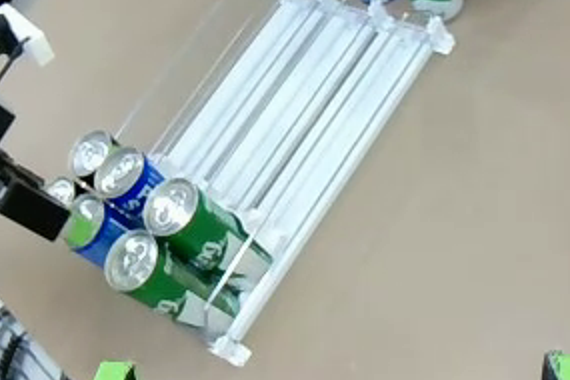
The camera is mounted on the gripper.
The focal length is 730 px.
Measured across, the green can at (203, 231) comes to 5.3 centimeters.
